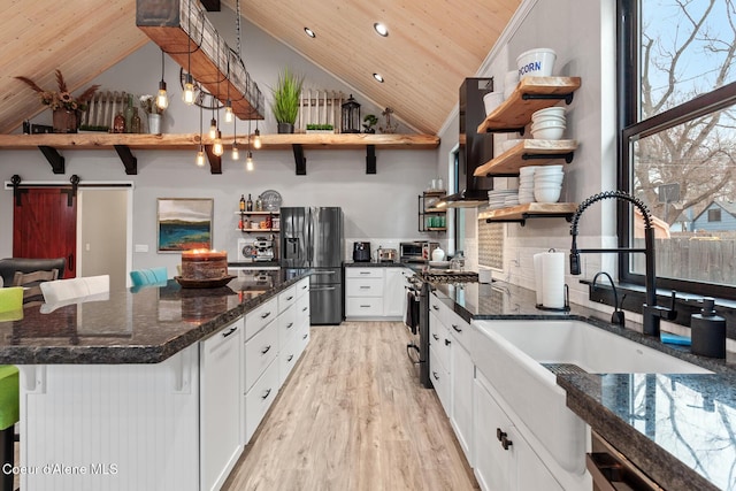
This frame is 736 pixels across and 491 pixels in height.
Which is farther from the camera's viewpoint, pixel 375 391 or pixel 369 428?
pixel 375 391

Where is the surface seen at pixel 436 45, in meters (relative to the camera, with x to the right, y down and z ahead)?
(0.62, -1.83, 3.52)

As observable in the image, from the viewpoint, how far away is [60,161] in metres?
6.26

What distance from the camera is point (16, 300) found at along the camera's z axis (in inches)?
70.1

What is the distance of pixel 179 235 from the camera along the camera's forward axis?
6352 millimetres

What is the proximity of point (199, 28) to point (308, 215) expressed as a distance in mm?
2815

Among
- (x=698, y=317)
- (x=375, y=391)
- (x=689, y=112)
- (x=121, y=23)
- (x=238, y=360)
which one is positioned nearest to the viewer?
(x=698, y=317)

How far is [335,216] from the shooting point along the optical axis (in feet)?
18.2

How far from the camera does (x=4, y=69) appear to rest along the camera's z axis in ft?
16.0

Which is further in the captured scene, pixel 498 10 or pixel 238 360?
pixel 498 10

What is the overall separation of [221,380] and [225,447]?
343mm

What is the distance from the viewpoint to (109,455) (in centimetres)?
139

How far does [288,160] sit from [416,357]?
407cm

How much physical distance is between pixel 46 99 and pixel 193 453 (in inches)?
260

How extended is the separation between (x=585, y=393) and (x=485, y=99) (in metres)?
2.17

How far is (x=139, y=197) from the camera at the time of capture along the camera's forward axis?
20.8 ft

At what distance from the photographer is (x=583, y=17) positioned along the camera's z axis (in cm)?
195

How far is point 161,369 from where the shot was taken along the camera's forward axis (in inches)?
55.2

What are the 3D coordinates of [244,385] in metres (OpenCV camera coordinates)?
(-0.66, 0.75, 2.05)

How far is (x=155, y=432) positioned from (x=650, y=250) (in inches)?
72.1

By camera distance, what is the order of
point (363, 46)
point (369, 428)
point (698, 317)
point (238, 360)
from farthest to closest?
point (363, 46) > point (369, 428) > point (238, 360) > point (698, 317)

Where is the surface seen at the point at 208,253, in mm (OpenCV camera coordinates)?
(-975, 49, 2357)
